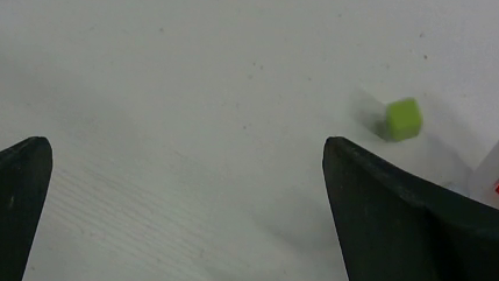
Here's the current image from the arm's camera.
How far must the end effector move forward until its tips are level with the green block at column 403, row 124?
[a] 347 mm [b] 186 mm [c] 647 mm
b
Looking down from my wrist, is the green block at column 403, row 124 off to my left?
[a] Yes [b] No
b
